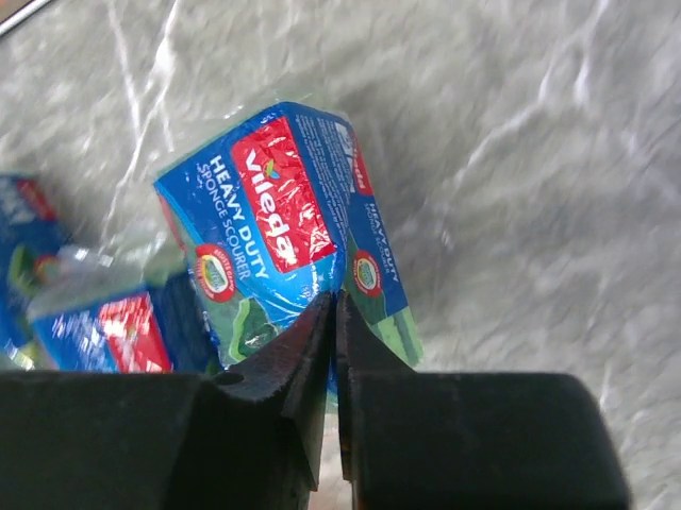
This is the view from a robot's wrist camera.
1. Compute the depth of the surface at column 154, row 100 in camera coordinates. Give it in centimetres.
Around 23.9 cm.
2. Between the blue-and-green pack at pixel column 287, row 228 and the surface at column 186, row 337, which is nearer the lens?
The blue-and-green pack at pixel column 287, row 228.
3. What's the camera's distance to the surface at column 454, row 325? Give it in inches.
Around 8.6 in.
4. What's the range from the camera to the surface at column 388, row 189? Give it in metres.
Around 0.215 m.
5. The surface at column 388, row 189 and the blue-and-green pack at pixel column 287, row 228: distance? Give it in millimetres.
Around 80 mm.
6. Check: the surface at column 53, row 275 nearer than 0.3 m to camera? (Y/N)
Y.
